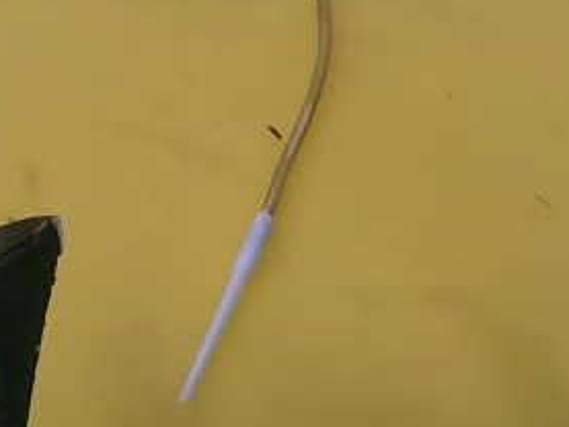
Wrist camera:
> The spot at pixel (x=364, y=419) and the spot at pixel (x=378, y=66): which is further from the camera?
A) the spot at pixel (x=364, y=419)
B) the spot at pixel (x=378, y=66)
B
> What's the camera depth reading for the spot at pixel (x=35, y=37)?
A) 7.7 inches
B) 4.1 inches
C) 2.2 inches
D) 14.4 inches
A
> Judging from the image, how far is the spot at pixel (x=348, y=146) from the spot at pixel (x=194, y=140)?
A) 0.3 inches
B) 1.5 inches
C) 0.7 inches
B
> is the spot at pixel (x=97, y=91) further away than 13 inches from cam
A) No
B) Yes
A
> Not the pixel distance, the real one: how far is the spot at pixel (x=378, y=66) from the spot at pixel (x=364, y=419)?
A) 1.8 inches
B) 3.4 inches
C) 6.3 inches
B
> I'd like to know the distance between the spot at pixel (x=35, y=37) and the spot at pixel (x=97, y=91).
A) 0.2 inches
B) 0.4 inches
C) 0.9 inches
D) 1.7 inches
C
